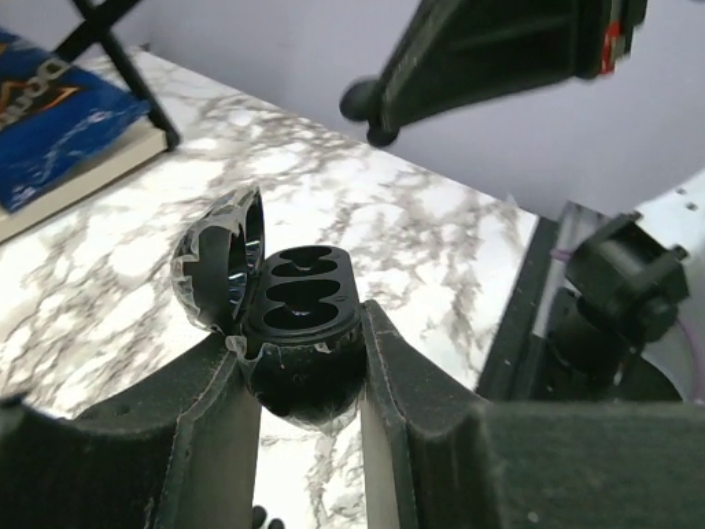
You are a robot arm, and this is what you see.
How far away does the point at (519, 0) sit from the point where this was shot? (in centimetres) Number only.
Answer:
19.8
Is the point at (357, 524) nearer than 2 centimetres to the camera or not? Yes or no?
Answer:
No
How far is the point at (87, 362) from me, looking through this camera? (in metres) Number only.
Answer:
0.410
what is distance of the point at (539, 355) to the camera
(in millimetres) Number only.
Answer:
527
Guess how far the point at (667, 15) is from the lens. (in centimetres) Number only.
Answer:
60.0
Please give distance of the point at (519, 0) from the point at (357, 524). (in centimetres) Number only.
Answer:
21.2
